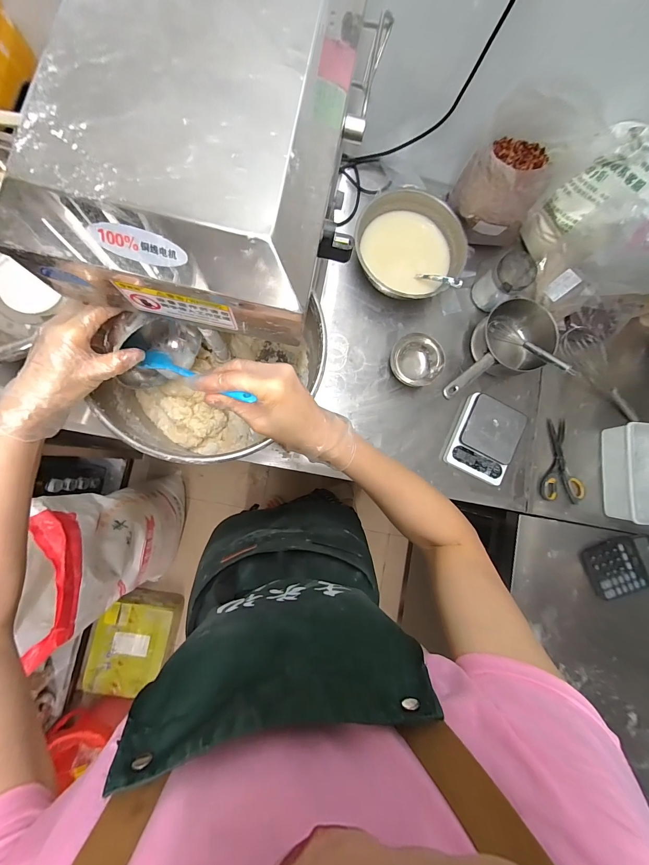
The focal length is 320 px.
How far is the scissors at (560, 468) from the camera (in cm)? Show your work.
Edges: (561, 420), (551, 501)
Actual size parallel to the image plane: about 19.2 cm
Size in the image = sqrt((561 - 551)^2 + (501 - 420)^2) = 82 px
Depth = focal length * actual size / size in the image = 320 * 19.2 / 82 = 74.9 cm
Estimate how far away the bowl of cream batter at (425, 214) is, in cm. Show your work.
Edges: (355, 246), (468, 246)
Actual size parallel to the image plane: about 24.5 cm
Size in the image = 468 - 355 = 113 px
Depth = focal length * actual size / size in the image = 320 * 24.5 / 113 = 69.4 cm
